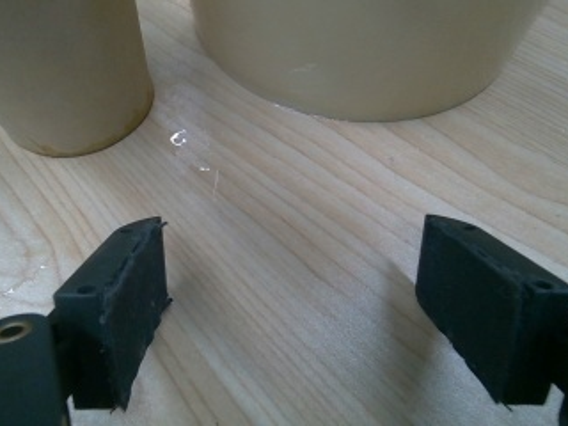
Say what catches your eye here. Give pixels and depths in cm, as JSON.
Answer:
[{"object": "cup", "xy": [34, 61], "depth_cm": 9.1}]

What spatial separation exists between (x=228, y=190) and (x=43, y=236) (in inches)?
2.22

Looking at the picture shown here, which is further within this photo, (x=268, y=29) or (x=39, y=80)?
(x=268, y=29)

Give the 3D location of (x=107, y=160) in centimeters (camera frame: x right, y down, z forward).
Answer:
(-5.9, -1.7, 12.4)

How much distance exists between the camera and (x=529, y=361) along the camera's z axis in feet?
0.21

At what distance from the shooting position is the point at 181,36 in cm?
15.8

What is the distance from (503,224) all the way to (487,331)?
0.200ft

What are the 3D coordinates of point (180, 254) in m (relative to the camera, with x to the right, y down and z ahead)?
(-0.030, 0.012, 0.109)

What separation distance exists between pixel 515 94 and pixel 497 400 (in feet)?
0.40

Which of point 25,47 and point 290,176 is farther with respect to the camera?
point 290,176

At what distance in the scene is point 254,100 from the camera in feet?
0.47

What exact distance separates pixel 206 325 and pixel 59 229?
0.05m

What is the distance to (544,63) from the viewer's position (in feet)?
0.52

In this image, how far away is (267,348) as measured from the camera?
0.10m

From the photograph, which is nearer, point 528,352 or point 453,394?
point 528,352

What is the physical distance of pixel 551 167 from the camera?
13.3 centimetres

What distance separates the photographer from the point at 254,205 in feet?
0.39

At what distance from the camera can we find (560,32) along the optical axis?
0.17m
